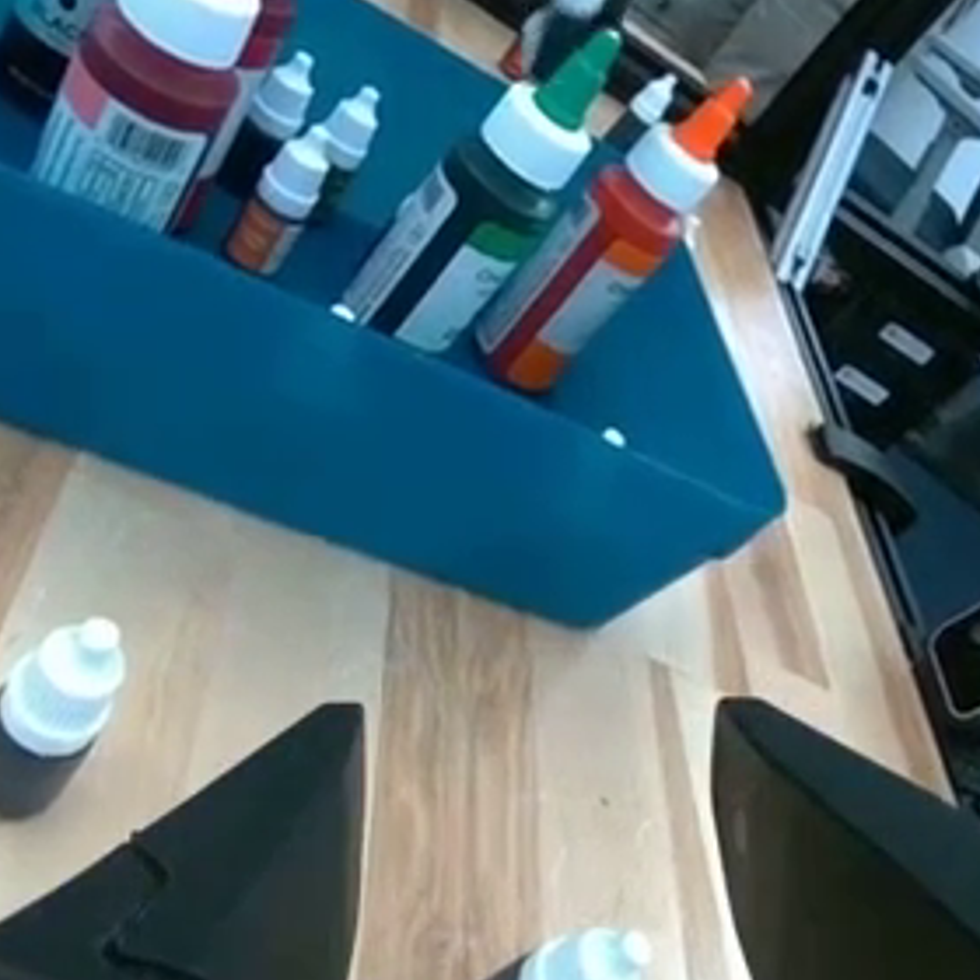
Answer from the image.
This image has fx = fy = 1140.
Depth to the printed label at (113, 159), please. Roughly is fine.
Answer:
256 millimetres
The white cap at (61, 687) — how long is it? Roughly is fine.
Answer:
26 millimetres
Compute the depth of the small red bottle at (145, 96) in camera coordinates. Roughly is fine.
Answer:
249 millimetres
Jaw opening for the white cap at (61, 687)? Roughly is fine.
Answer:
17 millimetres
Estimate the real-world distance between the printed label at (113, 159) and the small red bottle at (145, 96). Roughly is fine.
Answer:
16 millimetres
